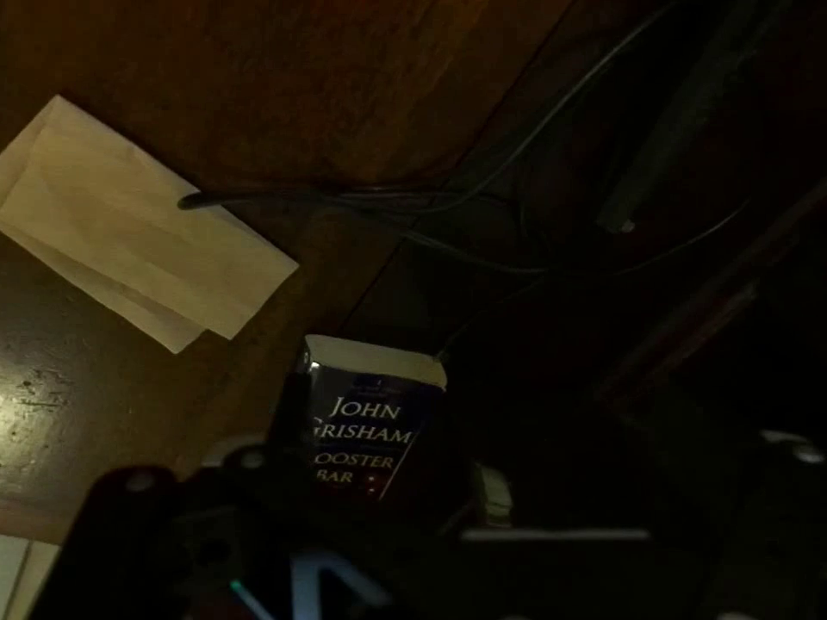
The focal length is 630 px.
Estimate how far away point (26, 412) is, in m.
0.514
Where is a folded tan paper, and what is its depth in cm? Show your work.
Location: (133, 216)
Endpoints: (7, 148), (259, 309)
Size in pixels = sqrt((259 - 7)^2 + (309 - 148)^2) = 299 px
True size ≈ 18.2 cm
Distance from the camera = focal length * true size / size in pixels = 630 * 18.2 / 299 = 38.3 cm
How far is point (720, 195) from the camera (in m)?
0.425
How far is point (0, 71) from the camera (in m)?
0.341
